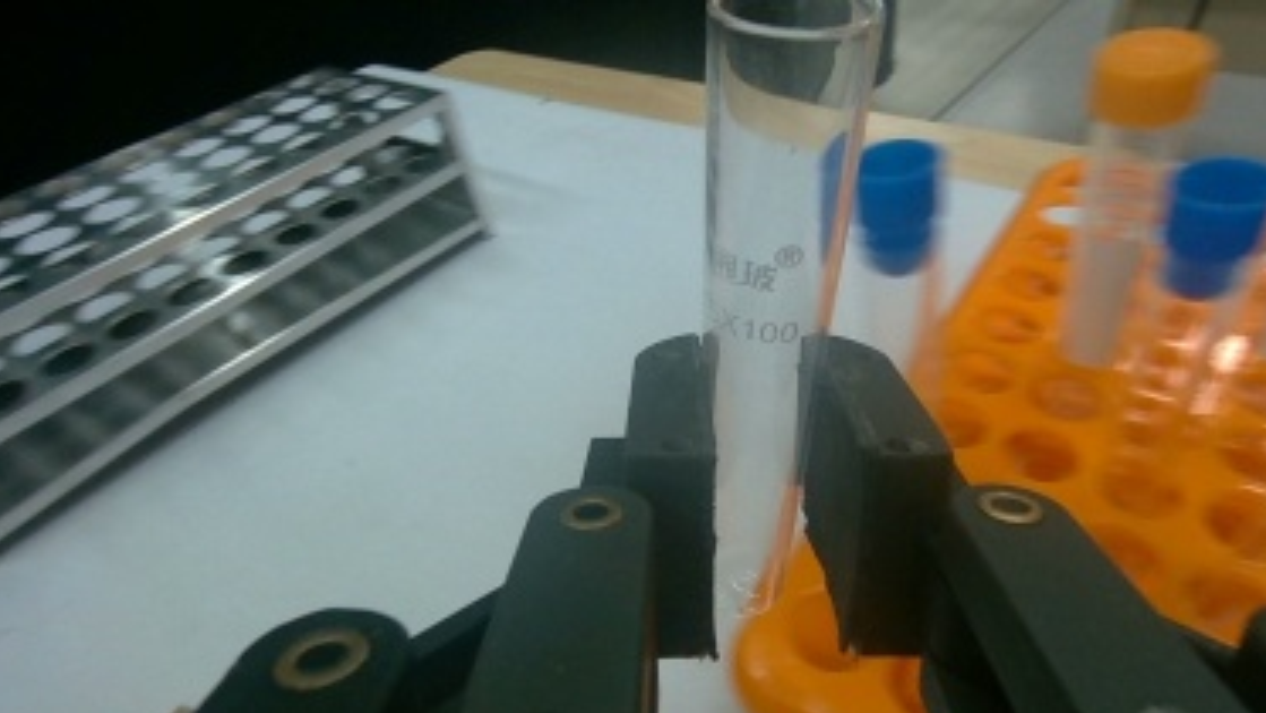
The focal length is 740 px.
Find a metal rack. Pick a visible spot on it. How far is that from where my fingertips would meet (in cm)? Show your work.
Where the fingertips would meet: at (759, 450), depth ≈ 11.2 cm
Metal rack: at (171, 269), depth ≈ 28.9 cm
Ahead = object depth − fingertip depth = 28.9 − 11.2 = 17.7 cm
Right of the fingertips ≈ -21.8 cm
Down from the fingertips ≈ -6.1 cm
Distance = √(ahead² + right² + down²) = √(17.7² + (-21.8)² + (-6.1)²) = 28.7 cm
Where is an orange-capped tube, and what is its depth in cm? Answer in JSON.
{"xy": [1148, 79], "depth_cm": 14.1}
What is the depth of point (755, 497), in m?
0.096
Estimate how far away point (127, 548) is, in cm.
25.3
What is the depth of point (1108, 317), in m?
0.186
